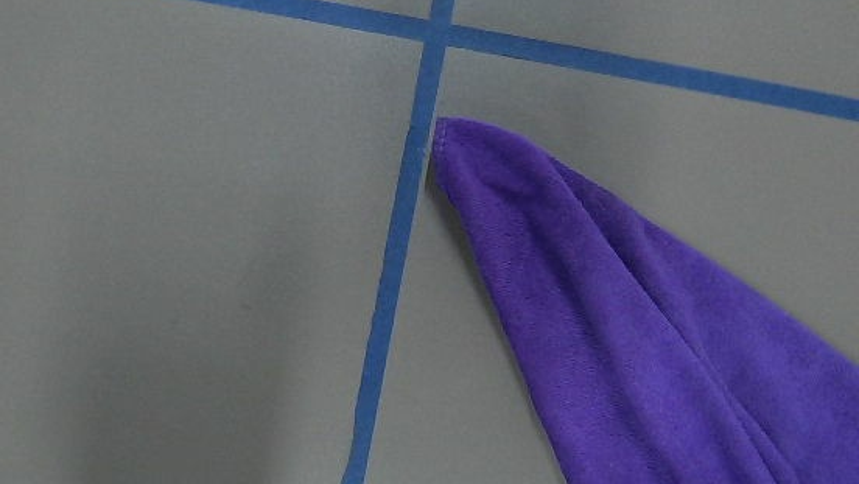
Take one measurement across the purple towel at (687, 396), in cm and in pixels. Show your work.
Real span ~ 12.9 cm
Opposite edges: (556, 453), (820, 340)
Span in the image = sqrt((820 - 556)**2 + (453 - 340)**2) = 287 px
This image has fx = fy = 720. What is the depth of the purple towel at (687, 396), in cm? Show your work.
Depth = focal length * real span / span in the image = 720 * 12.9 / 287 = 32.4 cm
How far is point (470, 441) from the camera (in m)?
0.327
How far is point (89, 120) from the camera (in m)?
0.325
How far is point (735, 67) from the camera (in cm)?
32.6
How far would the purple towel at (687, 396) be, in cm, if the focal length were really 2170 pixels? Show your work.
Depth = focal length * real span / span in the image = 2170 * 12.9 / 287 = 97.5 cm
